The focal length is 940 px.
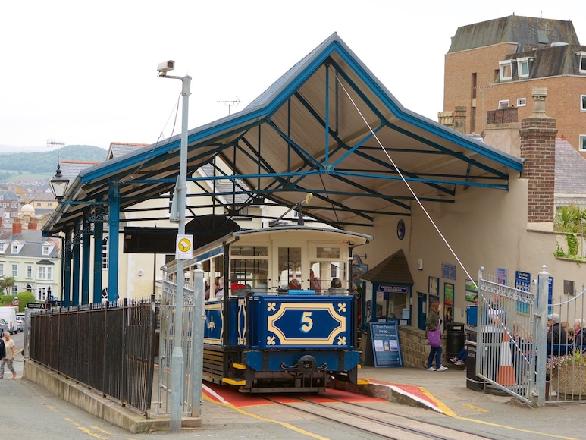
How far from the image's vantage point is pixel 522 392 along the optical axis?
1376cm

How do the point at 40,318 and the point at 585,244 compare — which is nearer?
the point at 585,244

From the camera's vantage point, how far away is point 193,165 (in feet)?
91.2

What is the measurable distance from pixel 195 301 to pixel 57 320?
9993mm

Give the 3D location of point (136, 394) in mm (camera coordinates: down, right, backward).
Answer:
(2416, -2159, -12971)

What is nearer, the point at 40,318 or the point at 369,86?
the point at 369,86

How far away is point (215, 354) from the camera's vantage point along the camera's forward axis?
57.4ft

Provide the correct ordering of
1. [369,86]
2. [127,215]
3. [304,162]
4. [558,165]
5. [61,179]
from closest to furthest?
[369,86] < [61,179] < [304,162] < [558,165] < [127,215]

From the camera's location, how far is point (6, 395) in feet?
61.4

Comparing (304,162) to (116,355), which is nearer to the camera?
(116,355)

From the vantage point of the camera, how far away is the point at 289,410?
1454 cm

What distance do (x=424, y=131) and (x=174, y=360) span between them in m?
10.3

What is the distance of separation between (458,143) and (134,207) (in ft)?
128

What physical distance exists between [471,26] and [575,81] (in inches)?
533

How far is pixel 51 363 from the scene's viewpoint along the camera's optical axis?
874 inches

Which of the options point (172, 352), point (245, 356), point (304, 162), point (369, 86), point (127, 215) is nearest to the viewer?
point (172, 352)

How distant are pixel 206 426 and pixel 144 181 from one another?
9.21 metres

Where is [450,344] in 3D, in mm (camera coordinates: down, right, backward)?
(2982, 3771, -22405)

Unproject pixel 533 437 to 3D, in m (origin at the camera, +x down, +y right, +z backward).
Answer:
(2.53, 2.80, -10.90)

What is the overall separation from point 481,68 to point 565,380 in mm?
57528

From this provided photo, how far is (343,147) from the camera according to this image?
22.9 m

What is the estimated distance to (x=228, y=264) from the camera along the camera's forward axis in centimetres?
1694

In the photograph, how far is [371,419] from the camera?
42.3 feet
